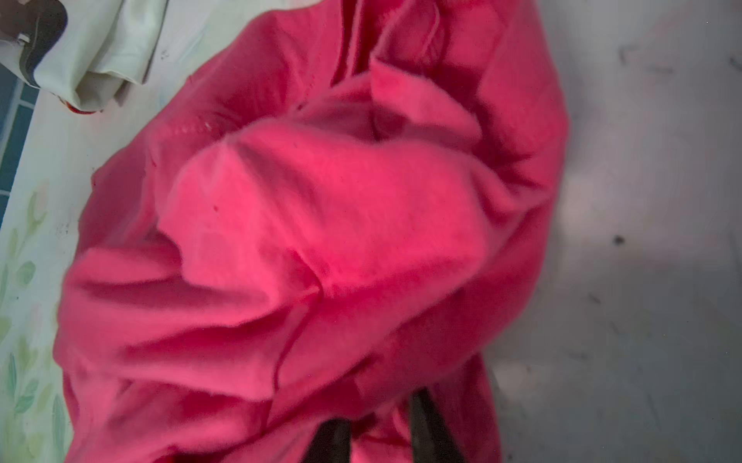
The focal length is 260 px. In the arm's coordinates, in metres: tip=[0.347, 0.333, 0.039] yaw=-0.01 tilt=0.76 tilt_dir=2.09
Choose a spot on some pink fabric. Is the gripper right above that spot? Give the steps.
Pink fabric: at (321, 240)
Spot straight below the gripper: (373, 390)
Offset right in the picture ≈ -0.003 m
Offset up in the picture ≈ 0.047 m
Picture right, in the arm's axes = (cos(yaw), sin(yaw)) = (cos(-0.01), sin(-0.01)) = (1.000, -0.010)
Picture up, in the arm's axes = (-sin(yaw), cos(yaw)) = (0.010, 1.000)
Move = offset right × picture right + offset up × picture up = -0.003 × (1.000, -0.010) + 0.047 × (0.010, 1.000) = (-0.003, 0.047) m
New position = tip + move = (0.347, 0.333) + (-0.003, 0.047) = (0.344, 0.380) m
Length of the move = √((-0.003)² + 0.047²) = 0.047 m
Lined up (within 0.02 m)? 0.047 ≥ 0.02, so no
